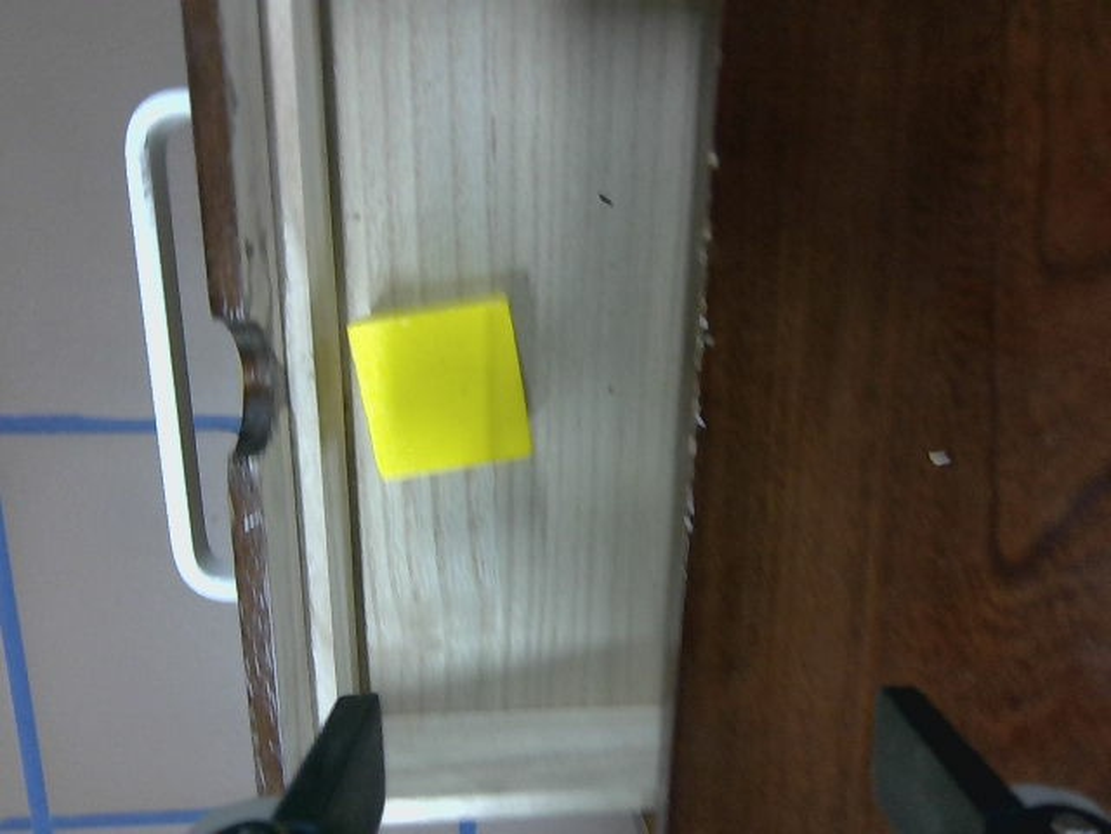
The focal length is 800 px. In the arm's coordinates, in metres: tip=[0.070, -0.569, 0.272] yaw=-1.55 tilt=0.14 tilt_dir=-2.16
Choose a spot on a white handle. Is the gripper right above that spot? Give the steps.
White handle: pixel (164, 112)
Going straight down, the gripper lands at: (550, 496)
Offset right in the image: about -0.114 m
Offset up in the image: about 0.134 m
Image right, in the arm's axes = (cos(yaw), sin(yaw)) = (cos(-1.55), sin(-1.55)) = (0.021, -1.000)
Image up, in the arm's axes = (-sin(yaw), cos(yaw)) = (1.000, 0.021)
Move = offset right * image right + offset up * image up = -0.114 * (0.021, -1.000) + 0.134 * (1.000, 0.021) = (0.132, 0.117) m
Target = tip + move = (0.070, -0.569) + (0.132, 0.117) = (0.202, -0.452) m
Distance to move = sqrt(0.132^2 + 0.117^2) = 0.176 m
Lined up (within 0.02 m)? 0.176 >= 0.02, so no
